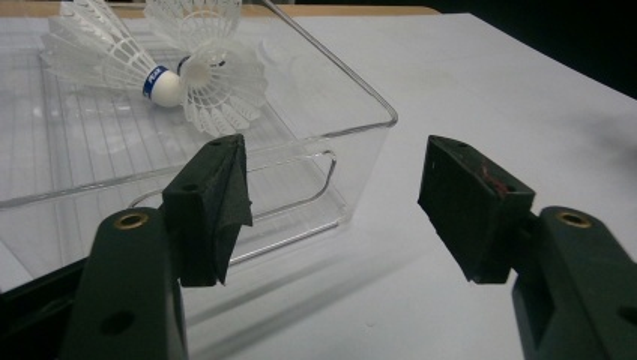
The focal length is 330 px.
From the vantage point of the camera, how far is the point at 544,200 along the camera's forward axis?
26.6cm

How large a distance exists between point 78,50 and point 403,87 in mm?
294

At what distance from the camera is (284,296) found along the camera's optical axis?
161mm

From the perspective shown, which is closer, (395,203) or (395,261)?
(395,261)

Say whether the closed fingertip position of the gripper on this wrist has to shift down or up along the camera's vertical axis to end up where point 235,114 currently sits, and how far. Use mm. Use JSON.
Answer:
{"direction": "up", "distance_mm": 45}

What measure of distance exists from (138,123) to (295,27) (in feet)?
0.419

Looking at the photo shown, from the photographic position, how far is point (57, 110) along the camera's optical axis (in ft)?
0.732

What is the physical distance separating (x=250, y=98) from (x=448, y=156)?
18.6 cm

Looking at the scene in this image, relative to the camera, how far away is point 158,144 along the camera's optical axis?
0.717ft

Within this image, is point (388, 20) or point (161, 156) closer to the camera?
point (161, 156)

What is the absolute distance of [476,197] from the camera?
0.083 m

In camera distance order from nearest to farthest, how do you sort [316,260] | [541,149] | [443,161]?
[443,161] < [316,260] < [541,149]

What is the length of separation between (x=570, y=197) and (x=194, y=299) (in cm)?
30.4

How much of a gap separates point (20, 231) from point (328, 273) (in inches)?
5.03

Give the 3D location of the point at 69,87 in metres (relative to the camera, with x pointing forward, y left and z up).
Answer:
(0.242, 0.187, 0.070)

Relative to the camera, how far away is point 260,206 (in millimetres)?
149

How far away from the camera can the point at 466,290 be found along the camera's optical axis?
18.7 centimetres

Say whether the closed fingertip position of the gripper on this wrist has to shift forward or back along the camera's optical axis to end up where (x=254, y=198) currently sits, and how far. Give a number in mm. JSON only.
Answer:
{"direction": "forward", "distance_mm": 36}

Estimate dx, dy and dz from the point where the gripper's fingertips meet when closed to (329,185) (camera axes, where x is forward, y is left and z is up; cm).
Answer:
(5.6, -0.1, -0.7)

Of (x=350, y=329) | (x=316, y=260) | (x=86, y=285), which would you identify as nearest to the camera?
(x=86, y=285)

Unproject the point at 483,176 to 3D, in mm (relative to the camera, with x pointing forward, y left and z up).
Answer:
(84, -42, 1)

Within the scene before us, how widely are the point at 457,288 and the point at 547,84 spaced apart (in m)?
0.430

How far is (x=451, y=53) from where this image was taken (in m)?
0.484

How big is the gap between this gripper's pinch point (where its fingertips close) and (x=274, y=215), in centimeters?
6.2

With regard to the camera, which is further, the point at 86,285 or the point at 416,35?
the point at 416,35

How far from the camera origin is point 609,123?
1.357 ft

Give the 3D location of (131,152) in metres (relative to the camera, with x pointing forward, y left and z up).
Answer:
(0.209, 0.121, 0.018)
